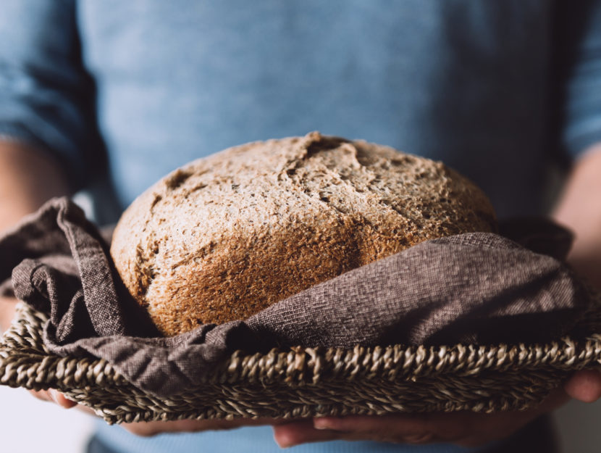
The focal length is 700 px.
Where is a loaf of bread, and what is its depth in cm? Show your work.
Pixel: (282, 225)
Edges: (116, 262), (473, 184)
Size in the image = sqrt((473 - 116)**2 + (262 - 184)**2) = 365 px
Real size ~ 22.0 cm
Distance from the camera = focal length * real size / size in the image = 700 * 22.0 / 365 = 42.2 cm
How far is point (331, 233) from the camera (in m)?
0.414
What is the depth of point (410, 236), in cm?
41.9
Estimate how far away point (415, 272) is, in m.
0.379
